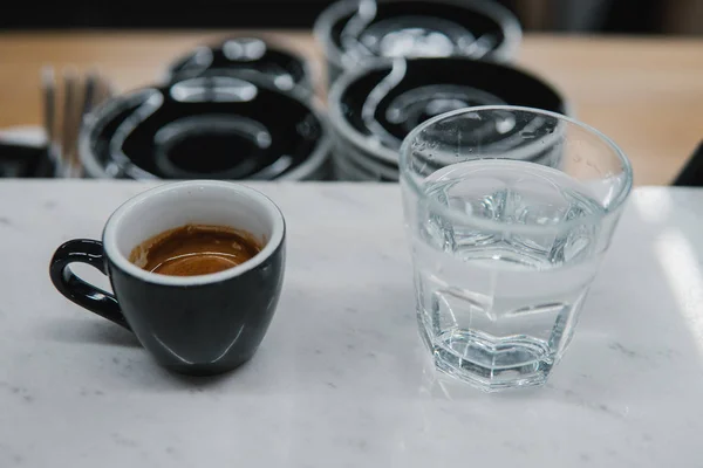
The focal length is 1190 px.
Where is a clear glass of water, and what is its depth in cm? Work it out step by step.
Position in the image: (507, 236)
Opposite edges: (486, 389), (524, 108)
Apparent size = sqrt((524 - 486)^2 + (389 - 108)^2) = 284 px
Real size ≈ 10.1 cm
Distance = focal length * real size / apparent size = 1190 * 10.1 / 284 = 42.3 cm
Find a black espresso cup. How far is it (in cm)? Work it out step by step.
Position in the image: (183, 302)
Opposite edges: (49, 267), (281, 283)
Apparent size = sqrt((281 - 49)^2 + (283 - 267)^2) = 233 px
Real size ≈ 8.0 cm
Distance = focal length * real size / apparent size = 1190 * 8.0 / 233 = 40.9 cm
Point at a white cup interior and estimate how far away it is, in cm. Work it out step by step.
Position in the image: (192, 211)
Opposite edges: (103, 234), (281, 215)
Apparent size = sqrt((281 - 103)^2 + (234 - 215)^2) = 179 px
Real size ≈ 6.5 cm
Distance = focal length * real size / apparent size = 1190 * 6.5 / 179 = 43.2 cm
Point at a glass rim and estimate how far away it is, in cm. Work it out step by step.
Position in the image: (504, 226)
Opposite edges: (398, 163), (630, 181)
Apparent size = sqrt((630 - 398)^2 + (181 - 163)^2) = 233 px
Real size ≈ 7.7 cm
Distance = focal length * real size / apparent size = 1190 * 7.7 / 233 = 39.3 cm
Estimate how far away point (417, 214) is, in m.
0.409
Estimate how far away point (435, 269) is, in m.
0.415
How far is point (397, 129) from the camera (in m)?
0.602
